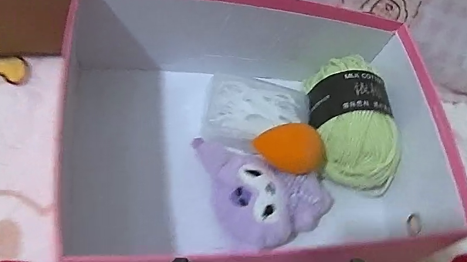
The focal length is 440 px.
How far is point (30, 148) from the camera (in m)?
0.317
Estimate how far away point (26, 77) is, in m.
0.339
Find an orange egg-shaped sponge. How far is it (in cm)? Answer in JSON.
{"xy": [294, 149], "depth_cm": 33.7}
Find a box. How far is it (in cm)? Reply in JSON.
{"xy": [144, 46], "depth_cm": 35.9}
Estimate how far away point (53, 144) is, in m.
0.326
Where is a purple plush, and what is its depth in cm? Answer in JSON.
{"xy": [261, 204], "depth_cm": 32.7}
